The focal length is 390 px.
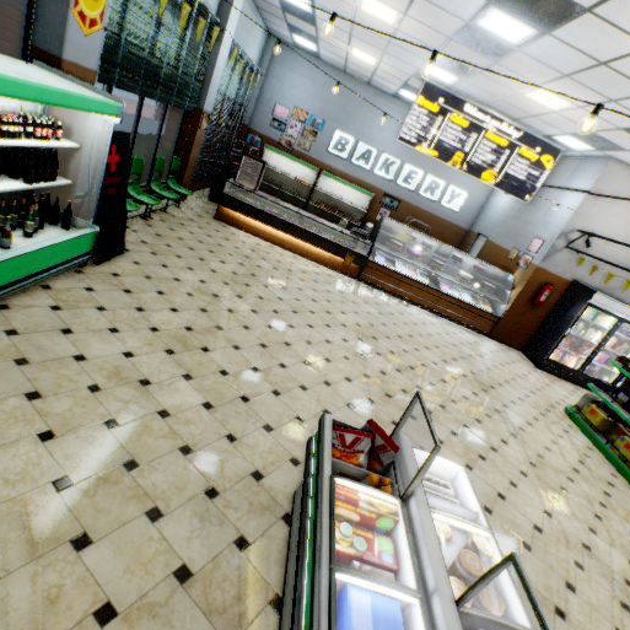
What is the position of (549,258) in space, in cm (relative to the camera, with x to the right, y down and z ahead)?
(592, -141, 996)

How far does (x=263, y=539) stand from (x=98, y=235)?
4.14 metres

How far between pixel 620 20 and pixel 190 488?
640cm

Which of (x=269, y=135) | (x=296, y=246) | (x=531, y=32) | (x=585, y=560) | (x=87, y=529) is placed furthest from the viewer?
(x=269, y=135)

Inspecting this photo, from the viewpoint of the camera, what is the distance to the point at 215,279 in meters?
6.57

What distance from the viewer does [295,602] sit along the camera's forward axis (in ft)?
6.45

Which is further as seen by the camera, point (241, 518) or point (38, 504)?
point (241, 518)

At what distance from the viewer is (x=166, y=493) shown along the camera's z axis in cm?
279

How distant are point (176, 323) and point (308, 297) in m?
3.28

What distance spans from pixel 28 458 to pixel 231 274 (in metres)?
4.79

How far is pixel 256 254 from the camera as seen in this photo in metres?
8.72

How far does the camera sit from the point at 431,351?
310 inches

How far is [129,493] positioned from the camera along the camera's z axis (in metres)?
2.68

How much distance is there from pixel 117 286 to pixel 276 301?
8.52ft

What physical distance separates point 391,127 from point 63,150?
11.5 metres

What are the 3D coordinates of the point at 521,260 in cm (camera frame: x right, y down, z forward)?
(564, -146, 1079)

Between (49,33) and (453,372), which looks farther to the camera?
(453,372)

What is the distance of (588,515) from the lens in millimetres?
4887

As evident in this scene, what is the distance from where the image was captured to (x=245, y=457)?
11.1 feet

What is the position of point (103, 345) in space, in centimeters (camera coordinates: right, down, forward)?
(-211, 31, 392)

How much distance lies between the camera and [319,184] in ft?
47.6

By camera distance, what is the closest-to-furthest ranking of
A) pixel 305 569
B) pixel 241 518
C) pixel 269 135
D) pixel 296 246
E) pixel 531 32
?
pixel 305 569
pixel 241 518
pixel 531 32
pixel 296 246
pixel 269 135

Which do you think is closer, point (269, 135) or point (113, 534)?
point (113, 534)
